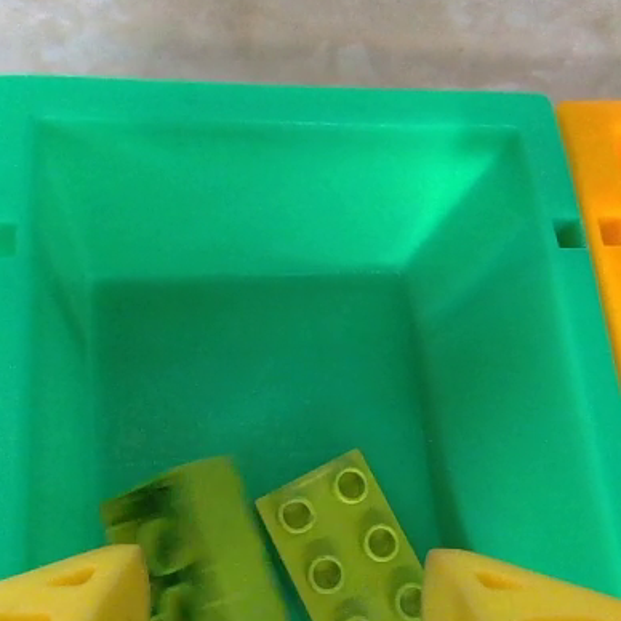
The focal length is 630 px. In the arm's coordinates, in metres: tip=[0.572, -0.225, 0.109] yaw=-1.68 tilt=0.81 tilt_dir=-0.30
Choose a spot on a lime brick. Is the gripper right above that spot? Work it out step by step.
Lime brick: at (346, 552)
Where the gripper would land: (235, 576)
Offset right in the image ≈ 0.029 m
Offset up in the image ≈ 0.005 m
Image right, in the arm's axes = (cos(yaw), sin(yaw)) = (cos(-1.68), sin(-1.68)) = (-0.109, -0.994)
Image up, in the arm's axes = (-sin(yaw), cos(yaw)) = (0.994, -0.109)
Move = offset right × image right + offset up × image up = 0.029 × (-0.109, -0.994) + 0.005 × (0.994, -0.109) = (0.002, -0.029) m
Goal = tip + move = (0.572, -0.225) + (0.002, -0.029) = (0.574, -0.254) m
Length of the move = √(0.002² + (-0.029)²) = 0.029 m
Lined up (within 0.02 m)? 0.029 ≥ 0.02, so no
